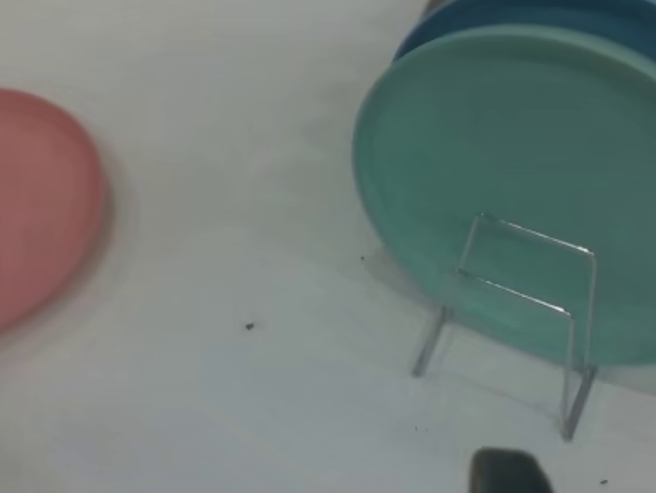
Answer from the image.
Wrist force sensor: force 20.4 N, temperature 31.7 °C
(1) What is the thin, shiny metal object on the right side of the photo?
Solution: It is a wire rack for holding plates upright.
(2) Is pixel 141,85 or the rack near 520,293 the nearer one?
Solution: The rack near 520,293, it seems.
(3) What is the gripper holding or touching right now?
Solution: Nothing that can be seen.
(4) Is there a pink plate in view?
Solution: Yes, on the left.
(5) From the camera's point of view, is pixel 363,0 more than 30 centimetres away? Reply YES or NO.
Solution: YES
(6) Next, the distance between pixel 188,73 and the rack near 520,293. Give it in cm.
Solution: About 30.0 centimetres.
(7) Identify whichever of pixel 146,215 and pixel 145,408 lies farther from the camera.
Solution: Farther: pixel 146,215
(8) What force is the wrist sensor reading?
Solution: 20.4 N
